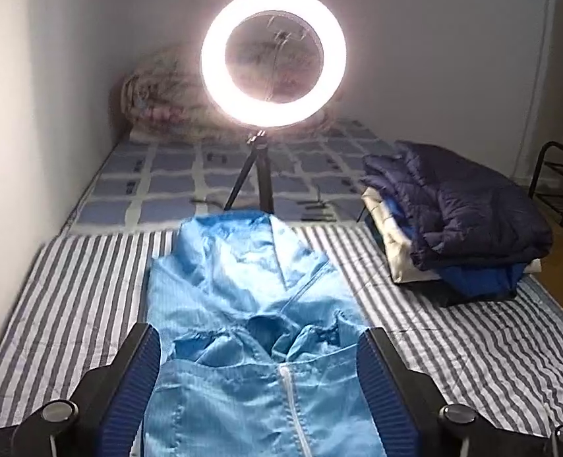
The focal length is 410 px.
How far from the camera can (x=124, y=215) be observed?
859 millimetres

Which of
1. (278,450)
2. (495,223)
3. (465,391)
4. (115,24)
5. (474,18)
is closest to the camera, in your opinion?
(278,450)

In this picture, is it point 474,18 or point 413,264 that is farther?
point 474,18

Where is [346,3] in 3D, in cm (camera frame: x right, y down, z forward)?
(32.0, -105.3, 169.2)

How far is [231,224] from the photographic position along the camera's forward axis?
0.783m

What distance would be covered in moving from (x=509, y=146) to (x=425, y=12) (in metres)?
1.027

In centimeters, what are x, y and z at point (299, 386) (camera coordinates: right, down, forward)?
(2.5, 19.8, 48.6)

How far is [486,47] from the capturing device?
1921 mm

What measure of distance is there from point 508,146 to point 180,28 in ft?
6.603

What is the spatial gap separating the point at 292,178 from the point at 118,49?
76.7 centimetres

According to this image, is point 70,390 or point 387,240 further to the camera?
point 387,240

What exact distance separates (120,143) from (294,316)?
3.256 ft

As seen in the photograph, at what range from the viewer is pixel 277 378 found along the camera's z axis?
0.488 m

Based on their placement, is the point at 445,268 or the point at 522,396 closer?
the point at 522,396

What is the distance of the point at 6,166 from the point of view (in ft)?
1.797

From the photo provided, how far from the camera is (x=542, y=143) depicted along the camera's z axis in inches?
90.10

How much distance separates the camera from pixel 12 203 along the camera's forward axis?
575mm

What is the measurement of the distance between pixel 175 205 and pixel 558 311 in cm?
85.8

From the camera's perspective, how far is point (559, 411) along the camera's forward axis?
0.448 meters

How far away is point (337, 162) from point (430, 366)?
873 millimetres

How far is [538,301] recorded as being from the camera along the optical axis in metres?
0.680

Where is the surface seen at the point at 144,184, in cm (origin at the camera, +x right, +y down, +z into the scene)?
(-35.5, -11.5, 101.3)

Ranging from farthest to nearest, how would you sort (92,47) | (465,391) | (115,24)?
(115,24)
(92,47)
(465,391)
